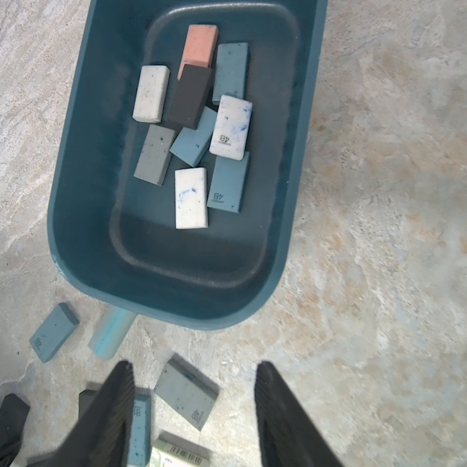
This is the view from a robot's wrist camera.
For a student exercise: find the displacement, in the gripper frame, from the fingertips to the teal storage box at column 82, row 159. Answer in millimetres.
left: 88, up: 12, forward: 159
